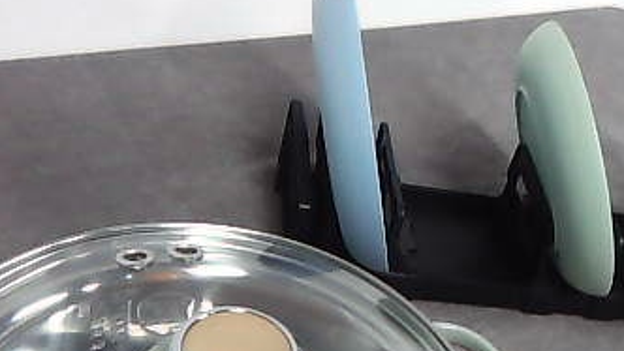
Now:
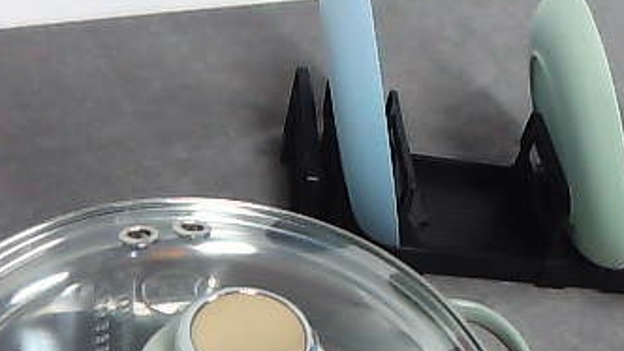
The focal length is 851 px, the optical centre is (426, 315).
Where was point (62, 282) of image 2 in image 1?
[61, 302]
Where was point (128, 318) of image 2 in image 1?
[123, 338]
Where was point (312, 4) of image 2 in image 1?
[306, 40]
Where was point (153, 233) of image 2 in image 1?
[148, 256]
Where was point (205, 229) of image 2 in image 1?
[199, 253]
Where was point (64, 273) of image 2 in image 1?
[62, 293]
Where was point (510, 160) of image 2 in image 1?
[497, 190]
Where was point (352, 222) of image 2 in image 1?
[342, 248]
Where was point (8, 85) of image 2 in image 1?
[10, 115]
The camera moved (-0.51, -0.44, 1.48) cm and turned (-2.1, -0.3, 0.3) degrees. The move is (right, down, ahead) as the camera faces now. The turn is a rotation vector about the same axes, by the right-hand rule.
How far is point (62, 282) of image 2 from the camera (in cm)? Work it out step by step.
Match in image 1: (61, 302)
Lens distortion: small
Without the rotation = (61, 302) rotated by (2.1, 0.3, -0.3) degrees = (66, 273)
Parallax in y = 273 - 282 = -9 px, too small to triangulate
Depth ≈ 35.4 cm
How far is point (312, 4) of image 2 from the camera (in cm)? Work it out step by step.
Match in image 1: (306, 40)
Lens distortion: small
Without the rotation = (306, 40) rotated by (2.1, 0.3, -0.3) degrees = (308, 6)
Parallax in x = 308 - 312 = -4 px, too small to triangulate
Depth ≈ 81.8 cm
